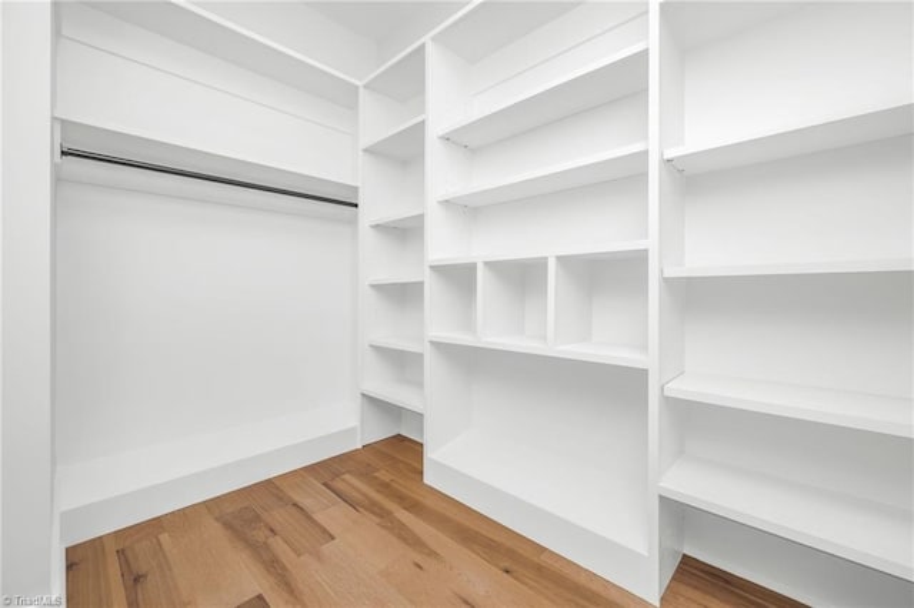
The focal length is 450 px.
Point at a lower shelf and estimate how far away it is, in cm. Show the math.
Pixel: (193, 470)
Edges: (59, 510), (356, 421)
Apparent size = √((356 − 59)² + (510 − 421)²) = 310 px
True size ≈ 136.1 cm
Depth = focal length × true size ÷ apparent size = 450 × 136.1 ÷ 310 = 197.6 cm
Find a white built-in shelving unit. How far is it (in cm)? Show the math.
Pixel: (393, 247)
Edges: (390, 433), (396, 59)
Apparent size = √((396 − 390)² + (433 − 59)²) = 374 px
True size ≈ 219.2 cm
Depth = focal length × true size ÷ apparent size = 450 × 219.2 ÷ 374 = 263.7 cm
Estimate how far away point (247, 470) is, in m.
2.052
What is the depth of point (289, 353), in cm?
253.5
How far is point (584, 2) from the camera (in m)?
1.906
